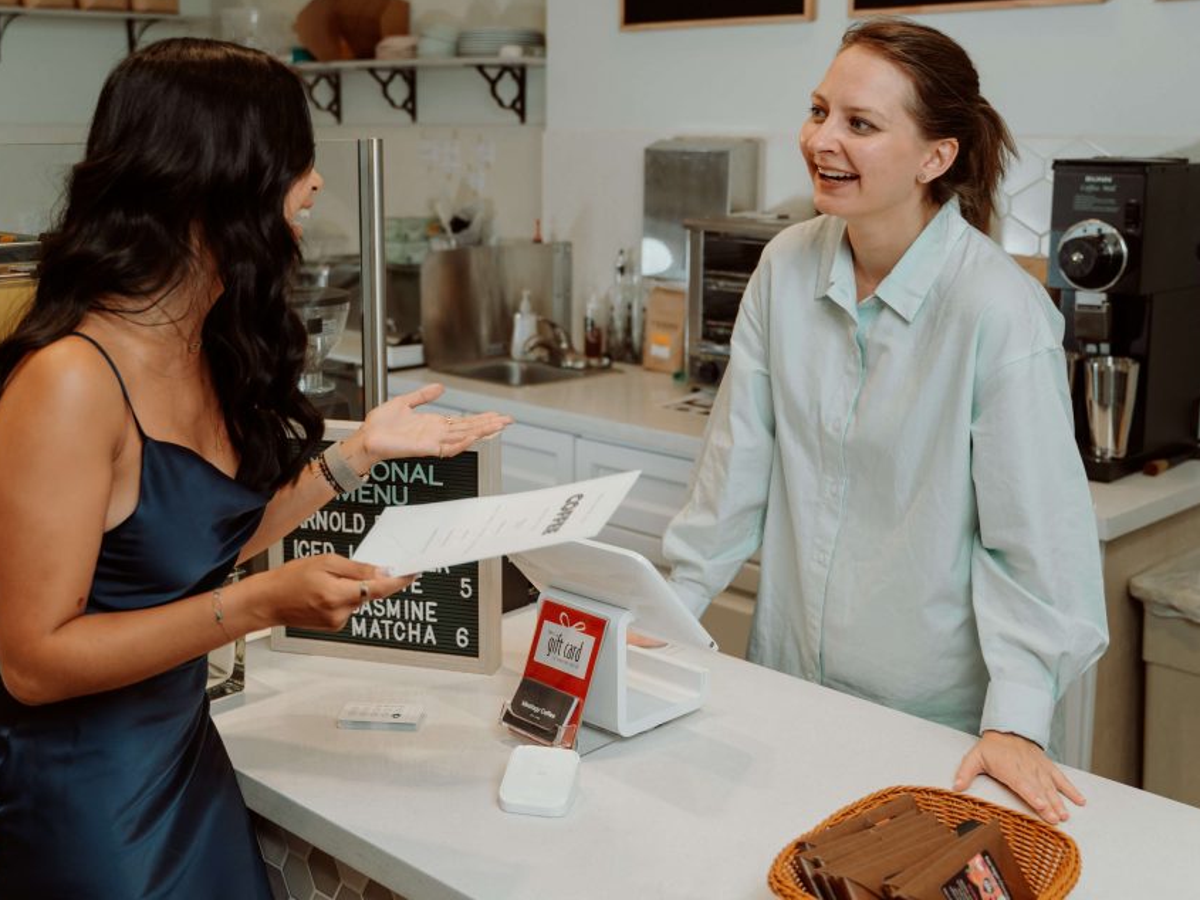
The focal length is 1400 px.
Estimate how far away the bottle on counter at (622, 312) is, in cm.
404.7
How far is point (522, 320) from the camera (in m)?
3.99
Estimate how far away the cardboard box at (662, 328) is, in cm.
385.0
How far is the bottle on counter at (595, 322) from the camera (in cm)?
398.8
